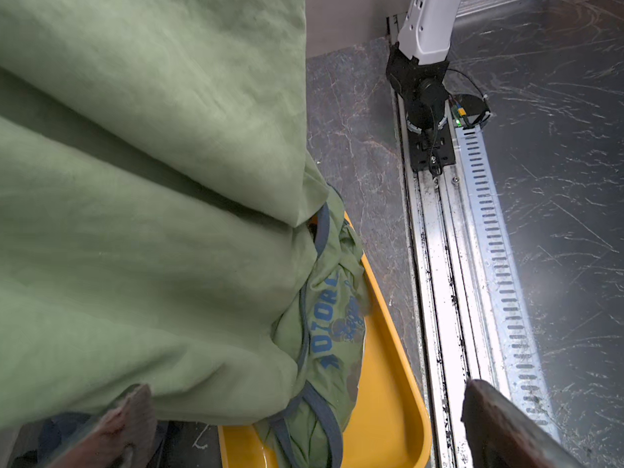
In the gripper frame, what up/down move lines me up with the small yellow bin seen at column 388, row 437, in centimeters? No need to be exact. 33 down
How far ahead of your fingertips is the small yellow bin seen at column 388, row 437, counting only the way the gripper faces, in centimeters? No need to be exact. 19
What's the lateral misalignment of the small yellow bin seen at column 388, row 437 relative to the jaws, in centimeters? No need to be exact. 10 right
